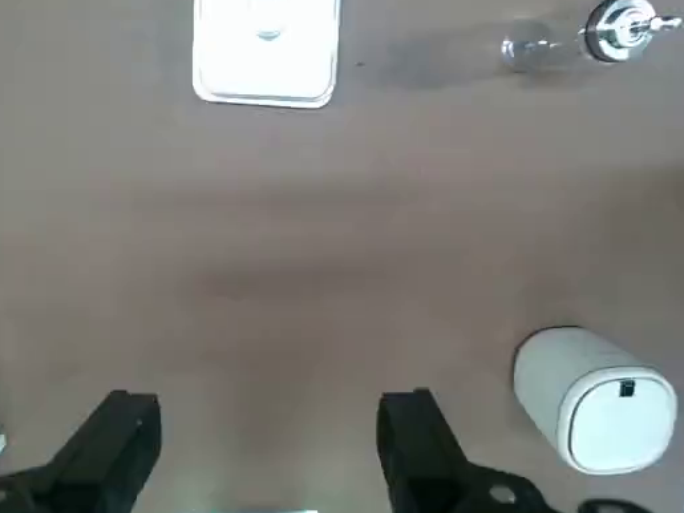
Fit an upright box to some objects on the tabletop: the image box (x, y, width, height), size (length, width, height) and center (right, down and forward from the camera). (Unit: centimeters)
- white cylindrical container: [514, 327, 163, 147], [13.4, 12.8, 14.0], [29.6, 16.0, 65.7] cm

